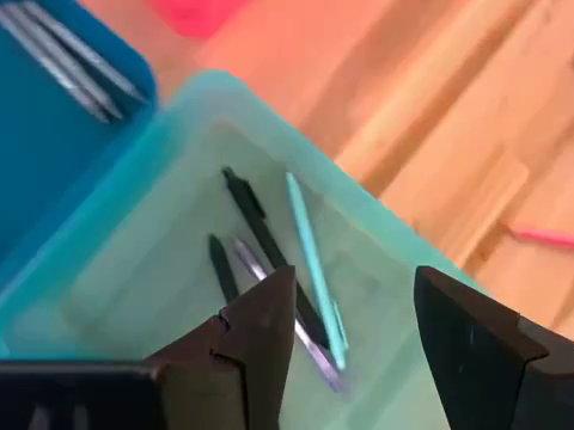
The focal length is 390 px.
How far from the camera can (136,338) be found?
0.266 metres

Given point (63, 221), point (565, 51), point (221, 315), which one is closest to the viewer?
point (221, 315)

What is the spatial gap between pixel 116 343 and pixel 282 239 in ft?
0.420

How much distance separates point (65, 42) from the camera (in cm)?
25.3

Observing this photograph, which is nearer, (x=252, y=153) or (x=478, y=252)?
(x=252, y=153)

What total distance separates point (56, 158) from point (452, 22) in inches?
11.73

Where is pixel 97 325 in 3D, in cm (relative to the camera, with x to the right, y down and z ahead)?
(-12.2, 7.2, 26.2)

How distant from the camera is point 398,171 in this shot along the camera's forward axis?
28.8 centimetres

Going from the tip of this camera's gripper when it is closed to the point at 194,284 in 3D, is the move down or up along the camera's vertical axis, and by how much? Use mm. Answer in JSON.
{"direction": "down", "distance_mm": 27}

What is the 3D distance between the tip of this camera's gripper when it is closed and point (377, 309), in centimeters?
19.4

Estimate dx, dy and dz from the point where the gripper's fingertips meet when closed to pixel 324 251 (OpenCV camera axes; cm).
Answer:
(0.7, 0.7, 17.4)

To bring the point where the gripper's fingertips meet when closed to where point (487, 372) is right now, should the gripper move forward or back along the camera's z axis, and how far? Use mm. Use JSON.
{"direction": "back", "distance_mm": 41}

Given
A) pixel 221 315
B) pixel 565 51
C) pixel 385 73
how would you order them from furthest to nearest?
pixel 565 51
pixel 385 73
pixel 221 315

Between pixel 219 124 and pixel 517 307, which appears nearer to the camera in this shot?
pixel 219 124

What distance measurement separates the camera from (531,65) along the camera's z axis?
30.1cm

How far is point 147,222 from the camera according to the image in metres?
0.264

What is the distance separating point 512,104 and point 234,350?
0.326m

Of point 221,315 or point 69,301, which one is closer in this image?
point 221,315

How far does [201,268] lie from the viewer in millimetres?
270

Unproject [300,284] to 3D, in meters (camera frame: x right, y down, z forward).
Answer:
(0.010, 0.050, 0.279)

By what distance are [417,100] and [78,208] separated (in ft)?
0.796

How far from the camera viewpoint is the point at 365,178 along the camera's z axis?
0.935 ft

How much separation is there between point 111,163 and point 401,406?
274mm

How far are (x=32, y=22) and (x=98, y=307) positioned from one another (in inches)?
7.06

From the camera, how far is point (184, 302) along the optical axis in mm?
269

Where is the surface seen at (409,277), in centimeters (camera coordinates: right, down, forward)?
(9.5, 4.9, 29.2)

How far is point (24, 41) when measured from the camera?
249mm
